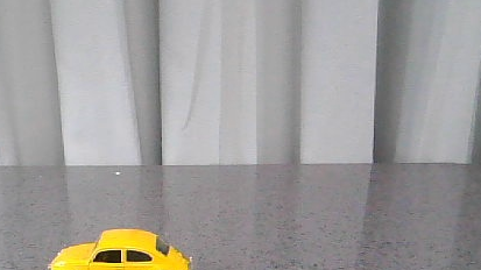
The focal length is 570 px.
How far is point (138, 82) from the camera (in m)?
0.74
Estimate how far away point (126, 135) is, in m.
0.75
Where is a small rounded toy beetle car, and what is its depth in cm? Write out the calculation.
Position in the image: (129, 258)
Endpoints: (50, 263), (190, 261)
Span in the image = √((190 - 50)² + (263 - 261)²) = 140 px
Physical span ≈ 10.5 cm
Depth = focal length · physical span / span in the image = 570 · 10.5 / 140 = 42.8 cm
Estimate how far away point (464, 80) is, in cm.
71.9
